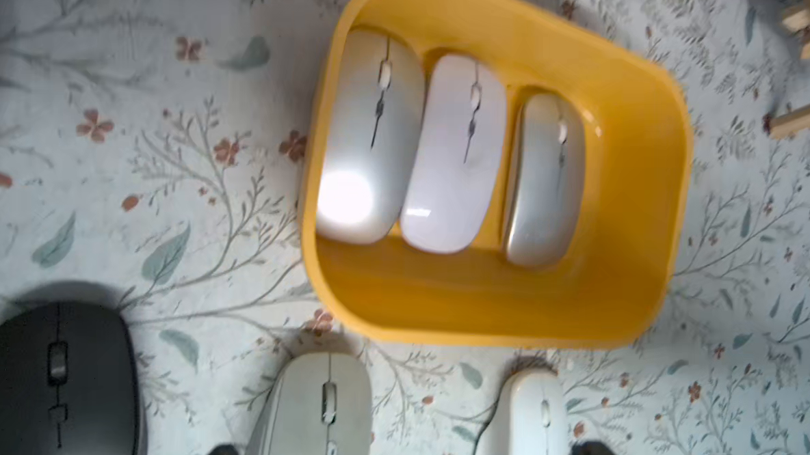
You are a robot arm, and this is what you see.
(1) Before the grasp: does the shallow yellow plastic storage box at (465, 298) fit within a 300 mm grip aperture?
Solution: Yes
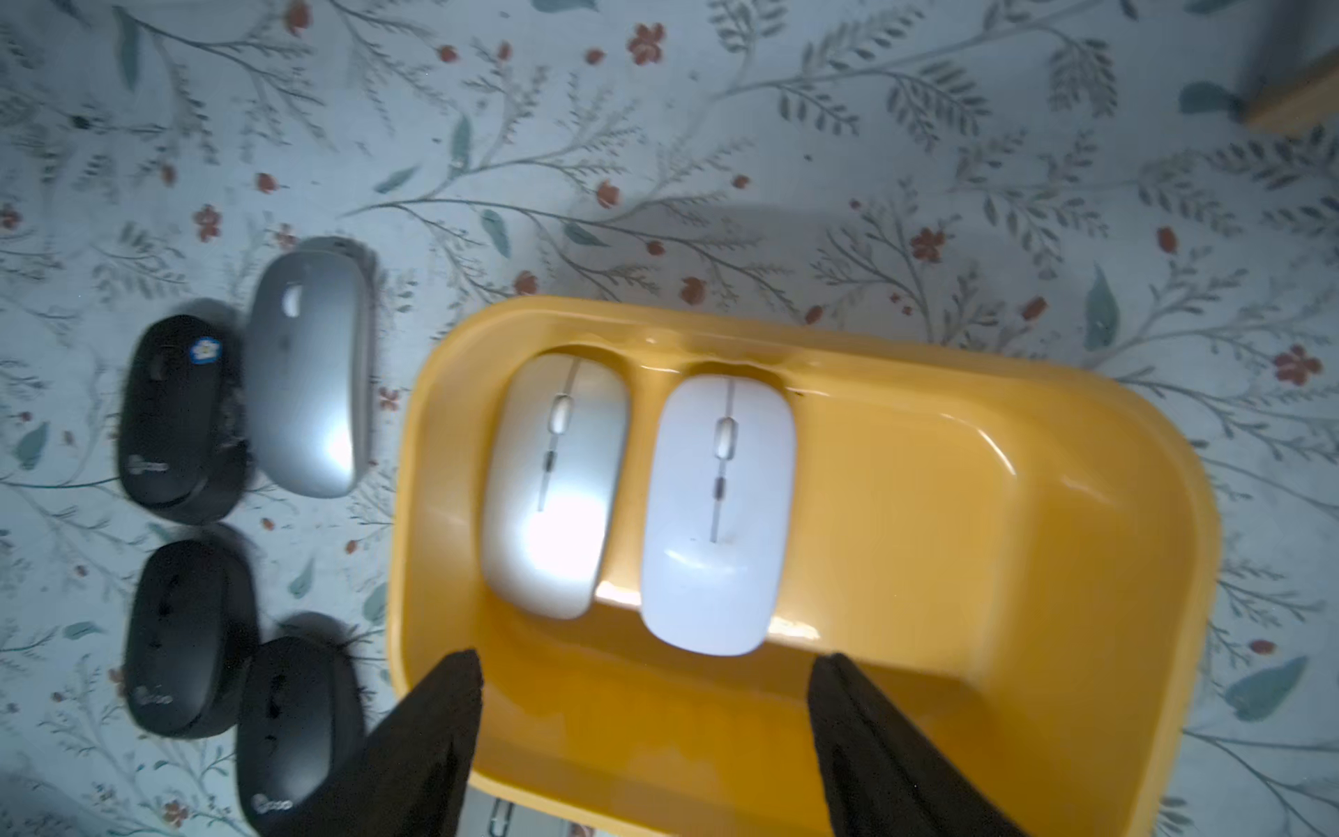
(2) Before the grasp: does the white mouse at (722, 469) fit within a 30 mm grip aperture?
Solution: No
